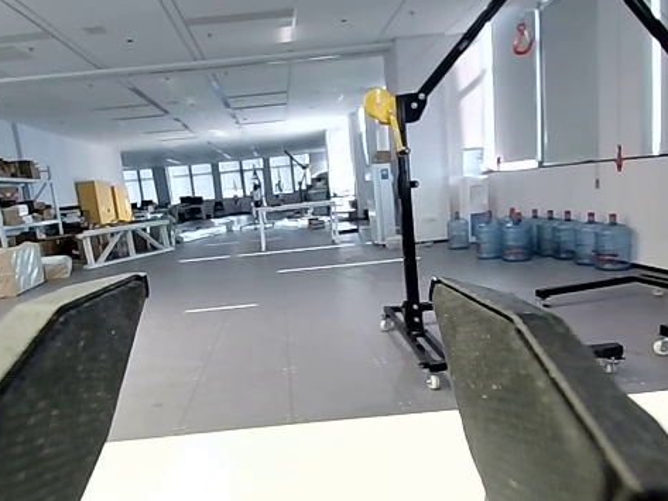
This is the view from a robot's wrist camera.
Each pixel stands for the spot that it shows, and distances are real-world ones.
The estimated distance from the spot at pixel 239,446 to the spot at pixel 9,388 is 38.7 cm.
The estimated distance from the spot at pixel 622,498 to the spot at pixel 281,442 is 38.9 cm.
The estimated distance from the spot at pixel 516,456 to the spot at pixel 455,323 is 2.8 cm.
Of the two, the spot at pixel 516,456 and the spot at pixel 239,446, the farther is the spot at pixel 239,446.
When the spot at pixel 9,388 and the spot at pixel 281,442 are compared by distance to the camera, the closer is the spot at pixel 9,388.
